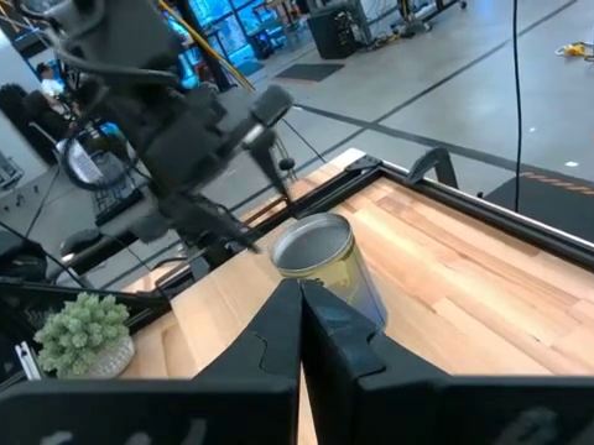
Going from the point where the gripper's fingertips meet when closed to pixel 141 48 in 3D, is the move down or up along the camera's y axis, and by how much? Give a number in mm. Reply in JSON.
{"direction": "up", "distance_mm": 142}

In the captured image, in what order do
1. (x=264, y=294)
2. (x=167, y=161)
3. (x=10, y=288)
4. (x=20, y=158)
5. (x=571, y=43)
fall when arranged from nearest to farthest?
(x=167, y=161)
(x=264, y=294)
(x=10, y=288)
(x=571, y=43)
(x=20, y=158)

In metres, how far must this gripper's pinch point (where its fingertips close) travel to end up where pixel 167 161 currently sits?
0.26

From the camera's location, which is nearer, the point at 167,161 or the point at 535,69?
the point at 167,161

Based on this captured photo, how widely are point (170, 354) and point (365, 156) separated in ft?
1.84

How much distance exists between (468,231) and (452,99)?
8.621 feet

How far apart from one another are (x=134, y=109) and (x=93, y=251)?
0.80 meters

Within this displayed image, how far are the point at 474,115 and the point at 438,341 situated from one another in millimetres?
2487

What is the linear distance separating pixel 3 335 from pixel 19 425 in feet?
2.54

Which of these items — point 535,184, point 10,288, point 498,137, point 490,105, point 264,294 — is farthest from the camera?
point 490,105

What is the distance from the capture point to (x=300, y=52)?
218.64 inches

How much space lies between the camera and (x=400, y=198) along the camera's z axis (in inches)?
29.30

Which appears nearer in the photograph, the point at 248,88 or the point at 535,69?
the point at 248,88

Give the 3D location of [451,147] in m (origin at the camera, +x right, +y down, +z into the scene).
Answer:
(0.896, -0.438, 2.438)

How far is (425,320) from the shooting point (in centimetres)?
51.2

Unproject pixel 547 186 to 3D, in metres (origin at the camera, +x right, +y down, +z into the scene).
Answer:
(1.100, -0.160, 1.862)

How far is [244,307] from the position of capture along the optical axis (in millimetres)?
440

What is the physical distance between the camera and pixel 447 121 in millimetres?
2721

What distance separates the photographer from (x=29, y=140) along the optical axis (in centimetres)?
493.4

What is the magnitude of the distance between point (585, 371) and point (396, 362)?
0.44 meters

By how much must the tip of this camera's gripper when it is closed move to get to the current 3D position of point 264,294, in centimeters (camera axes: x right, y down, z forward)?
(-3.8, 6.0, 33.2)

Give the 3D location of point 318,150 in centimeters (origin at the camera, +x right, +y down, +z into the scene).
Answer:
(16.1, -56.2, 316.3)

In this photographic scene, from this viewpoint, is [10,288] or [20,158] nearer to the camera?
[10,288]

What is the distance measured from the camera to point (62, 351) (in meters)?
0.59

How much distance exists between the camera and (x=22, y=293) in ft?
2.03

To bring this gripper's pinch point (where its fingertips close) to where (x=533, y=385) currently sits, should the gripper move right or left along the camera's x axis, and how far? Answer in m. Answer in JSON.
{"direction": "right", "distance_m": 0.020}

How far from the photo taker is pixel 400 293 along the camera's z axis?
0.56 meters
